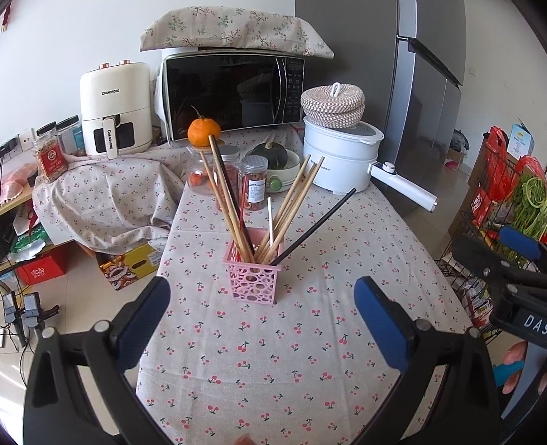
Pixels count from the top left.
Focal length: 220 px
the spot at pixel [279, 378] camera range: 25 cm
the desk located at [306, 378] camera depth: 25 cm
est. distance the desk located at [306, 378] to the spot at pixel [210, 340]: 15 cm
